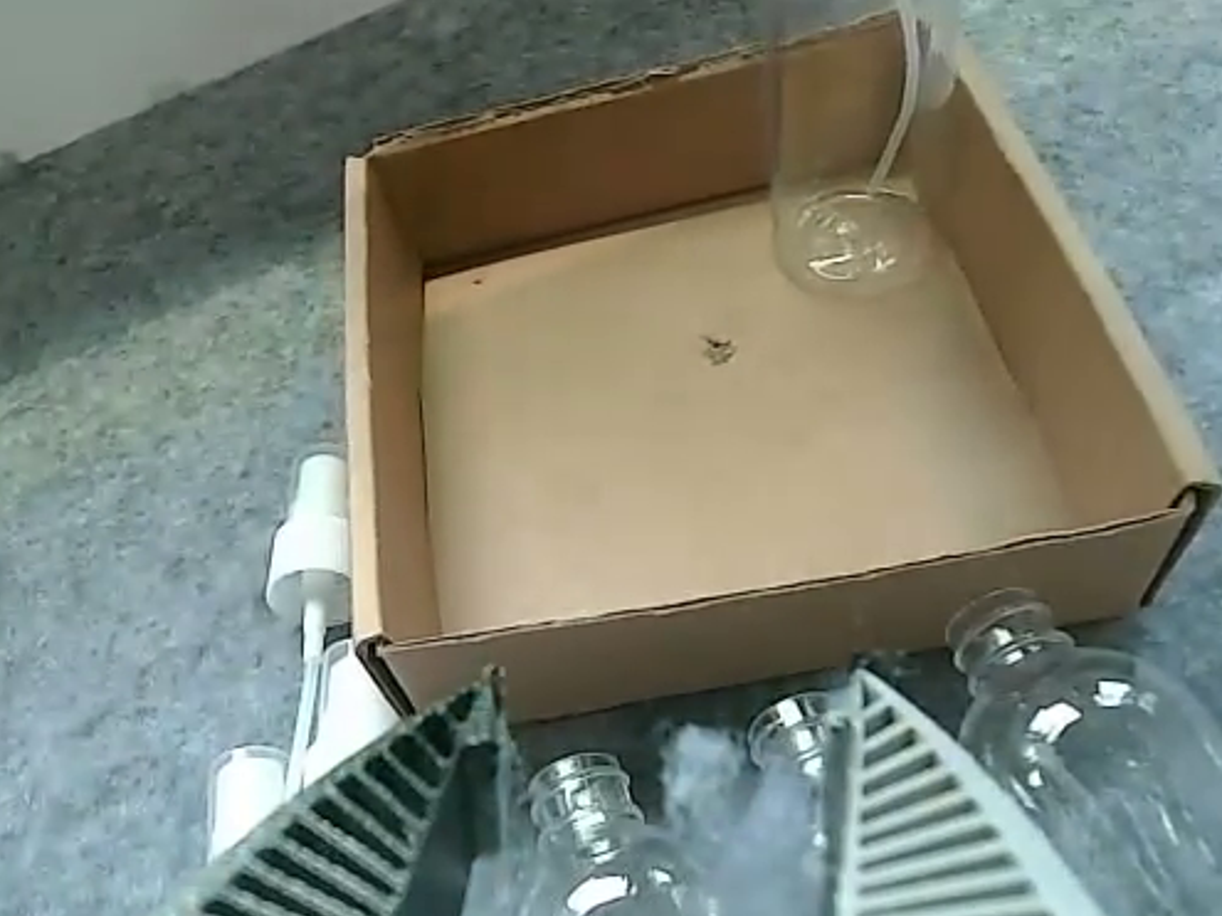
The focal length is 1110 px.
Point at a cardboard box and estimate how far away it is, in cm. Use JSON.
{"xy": [655, 467], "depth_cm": 26.3}
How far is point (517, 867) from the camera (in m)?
0.220
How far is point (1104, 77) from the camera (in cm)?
30.7
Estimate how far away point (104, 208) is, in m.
0.372
